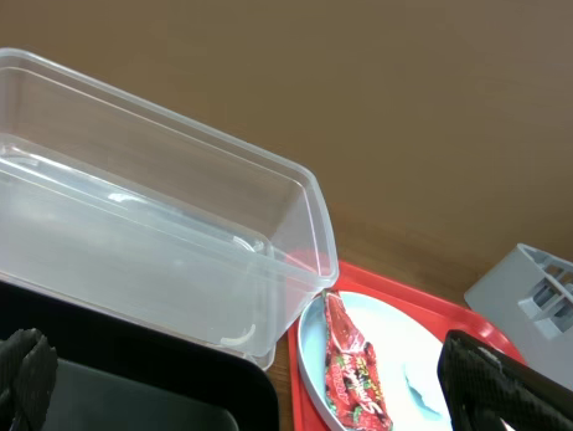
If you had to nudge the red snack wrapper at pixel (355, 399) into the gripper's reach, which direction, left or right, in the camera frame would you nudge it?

left

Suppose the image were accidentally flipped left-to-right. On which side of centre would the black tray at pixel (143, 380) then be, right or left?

right

